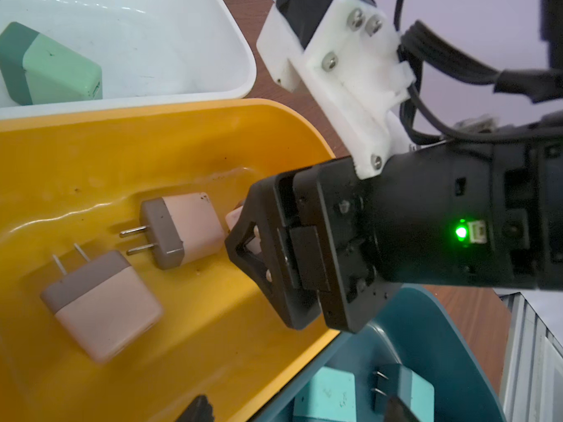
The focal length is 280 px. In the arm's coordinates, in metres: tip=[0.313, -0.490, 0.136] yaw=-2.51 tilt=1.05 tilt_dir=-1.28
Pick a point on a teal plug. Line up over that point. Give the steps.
Teal plug: at (399, 382)
Going straight down, the gripper lands at: (242, 402)
Gap right in the image ≈ 0.147 m
Gap up in the image ≈ 0.014 m
Image right, in the arm's axes = (cos(yaw), sin(yaw)) = (cos(-2.51), sin(-2.51)) = (-0.807, -0.590)
Image up, in the arm's axes = (-sin(yaw), cos(yaw)) = (0.590, -0.807)
Move = gap right · image right + gap up · image up = 0.147 · (-0.807, -0.590) + 0.014 · (0.590, -0.807) = (-0.110, -0.098) m
New position = tip + move = (0.313, -0.490) + (-0.110, -0.098) = (0.203, -0.588) m
Distance to move = √((-0.110)² + (-0.098)²) = 0.147 m
Lined up before moving (within 0.02 m)? 0.147 ≥ 0.02, so no
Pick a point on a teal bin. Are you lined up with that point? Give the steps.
Teal bin: at (413, 336)
Going straight down, the gripper lands at: (242, 402)
Gap right in the image ≈ 0.169 m
Gap up in the image ≈ 0.050 m
Image right, in the arm's axes = (cos(yaw), sin(yaw)) = (cos(-2.51), sin(-2.51)) = (-0.807, -0.590)
Image up, in the arm's axes = (-sin(yaw), cos(yaw)) = (0.590, -0.807)
Move = gap right · image right + gap up · image up = 0.169 · (-0.807, -0.590) + 0.050 · (0.590, -0.807) = (-0.107, -0.140) m
New position = tip + move = (0.313, -0.490) + (-0.107, -0.140) = (0.206, -0.630) m
Distance to move = √((-0.107)² + (-0.140)²) = 0.176 m
Lined up (within 0.02 m)? 0.176 ≥ 0.02, so no
